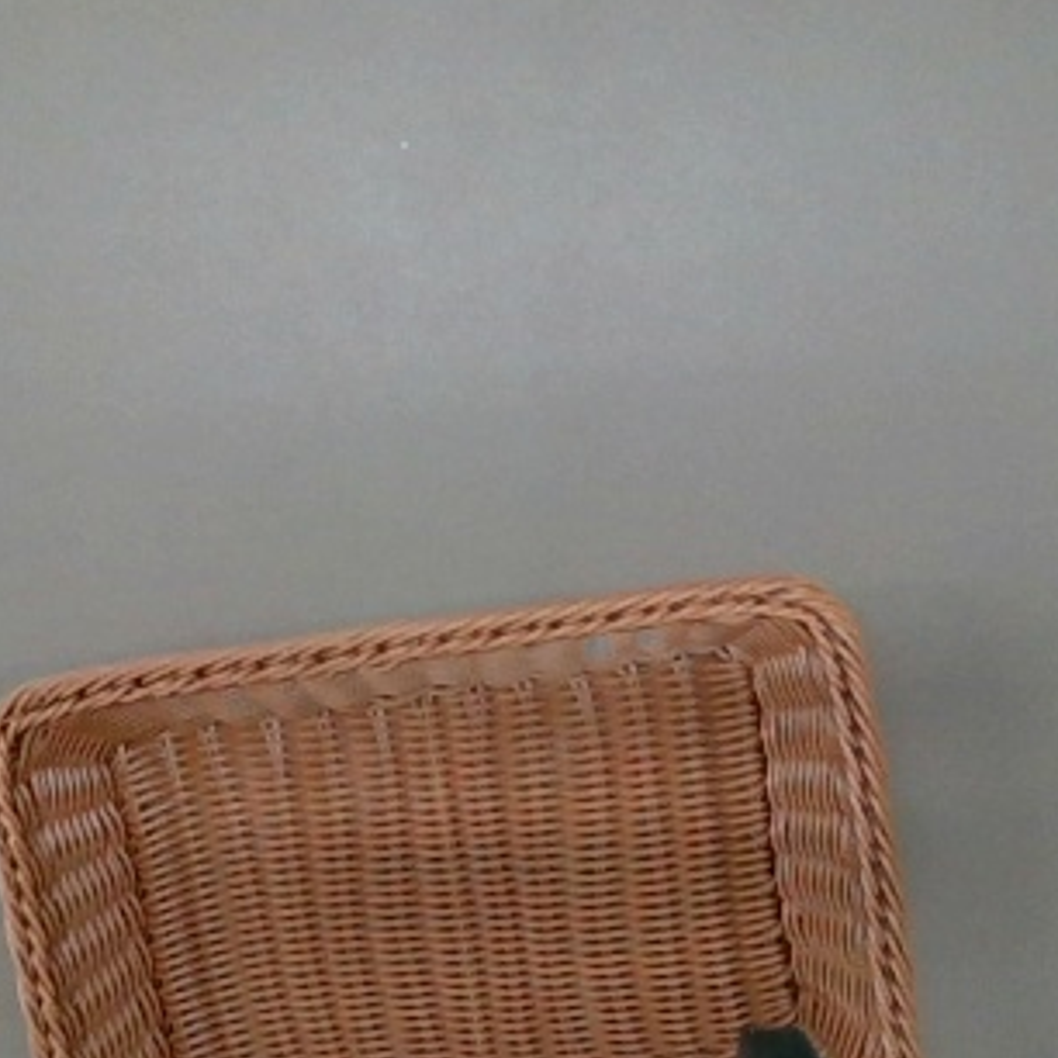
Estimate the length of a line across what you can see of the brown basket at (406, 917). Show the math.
True size ≈ 34.0 cm
Edges: (21, 983), (892, 870)
Apparent size = √((892 − 21)² + (983 − 870)²) = 878 px
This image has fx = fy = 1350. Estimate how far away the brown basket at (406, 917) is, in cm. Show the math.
Depth = focal length × true size ÷ apparent size = 1350 × 34.0 ÷ 878 = 52.3 cm
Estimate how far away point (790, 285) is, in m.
0.54
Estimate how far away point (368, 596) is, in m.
0.57
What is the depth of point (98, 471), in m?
0.57
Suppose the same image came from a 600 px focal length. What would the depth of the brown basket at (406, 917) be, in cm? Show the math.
Depth = focal length × true size ÷ apparent size = 600 × 34.0 ÷ 878 = 23.2 cm
